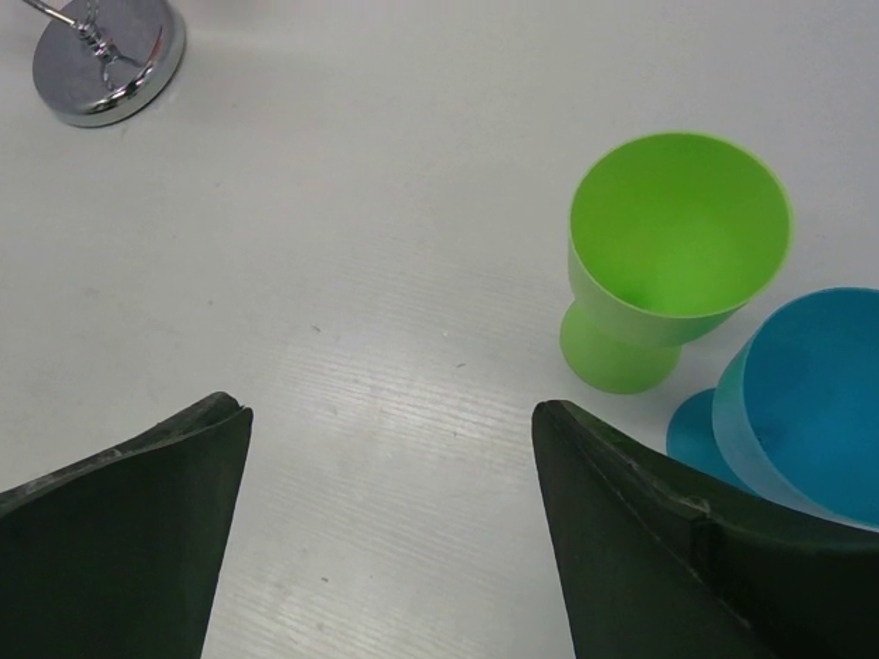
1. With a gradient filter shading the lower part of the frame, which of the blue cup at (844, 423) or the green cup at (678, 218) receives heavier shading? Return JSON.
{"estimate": "the blue cup"}
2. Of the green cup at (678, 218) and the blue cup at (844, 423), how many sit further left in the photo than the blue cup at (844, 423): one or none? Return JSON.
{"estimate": "one"}
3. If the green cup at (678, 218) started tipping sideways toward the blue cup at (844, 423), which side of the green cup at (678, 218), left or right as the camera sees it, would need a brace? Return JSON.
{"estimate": "right"}
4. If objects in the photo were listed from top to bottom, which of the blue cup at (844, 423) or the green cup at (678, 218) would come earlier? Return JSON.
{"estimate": "the green cup"}
